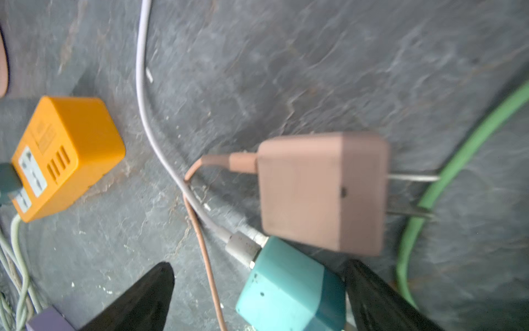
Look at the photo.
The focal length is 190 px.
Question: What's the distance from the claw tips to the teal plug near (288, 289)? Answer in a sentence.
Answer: Measured from the fingertips, the teal plug near (288, 289) is 1.8 centimeters away.

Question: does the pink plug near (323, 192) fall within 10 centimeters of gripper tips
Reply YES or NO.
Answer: YES.

